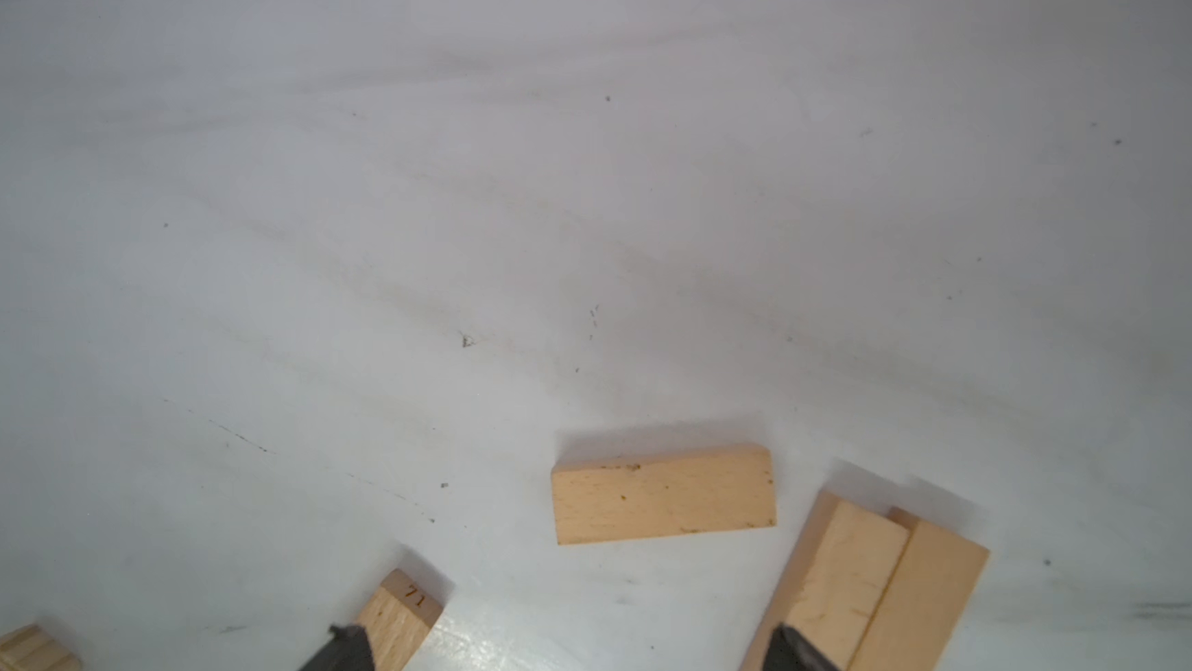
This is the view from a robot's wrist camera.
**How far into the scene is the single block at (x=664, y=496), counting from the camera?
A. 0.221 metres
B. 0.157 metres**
B

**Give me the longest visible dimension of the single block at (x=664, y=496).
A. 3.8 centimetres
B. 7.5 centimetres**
B

